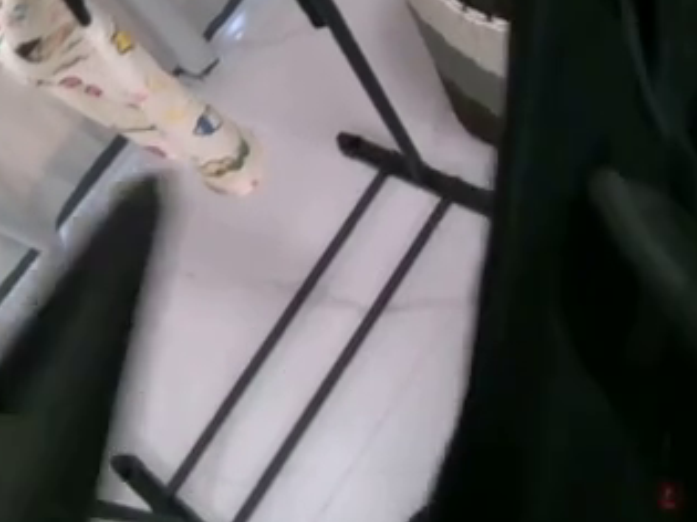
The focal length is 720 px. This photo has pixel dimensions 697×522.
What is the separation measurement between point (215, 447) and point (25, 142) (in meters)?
0.795

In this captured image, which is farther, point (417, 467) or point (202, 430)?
point (202, 430)

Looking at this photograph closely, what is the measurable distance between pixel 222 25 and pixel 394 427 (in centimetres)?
107.4

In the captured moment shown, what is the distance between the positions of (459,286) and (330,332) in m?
0.234

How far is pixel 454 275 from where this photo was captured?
48.01 inches

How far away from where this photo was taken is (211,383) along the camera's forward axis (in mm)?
1303

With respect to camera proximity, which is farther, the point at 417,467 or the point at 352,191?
the point at 352,191

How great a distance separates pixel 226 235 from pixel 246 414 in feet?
1.225

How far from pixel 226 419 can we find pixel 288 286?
25.9 cm

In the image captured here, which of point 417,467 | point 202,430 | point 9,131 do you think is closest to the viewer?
point 417,467

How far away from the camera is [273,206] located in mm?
1424

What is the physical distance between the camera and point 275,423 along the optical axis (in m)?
1.220

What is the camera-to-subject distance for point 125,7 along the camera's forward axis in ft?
4.793

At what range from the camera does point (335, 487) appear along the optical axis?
1140 millimetres

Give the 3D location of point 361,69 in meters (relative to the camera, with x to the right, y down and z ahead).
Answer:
(0.020, -0.277, 1.026)

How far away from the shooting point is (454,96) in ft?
3.961

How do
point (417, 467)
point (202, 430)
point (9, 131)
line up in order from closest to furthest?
point (417, 467) → point (202, 430) → point (9, 131)

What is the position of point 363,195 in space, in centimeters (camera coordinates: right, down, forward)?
(2.9, -12.3, 135.2)

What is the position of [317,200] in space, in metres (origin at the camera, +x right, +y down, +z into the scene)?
(-0.060, -0.119, 1.395)

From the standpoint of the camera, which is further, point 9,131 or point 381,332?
point 9,131

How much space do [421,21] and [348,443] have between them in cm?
65.8

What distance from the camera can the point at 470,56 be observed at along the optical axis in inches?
38.40

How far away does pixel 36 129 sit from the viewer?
59.96 inches
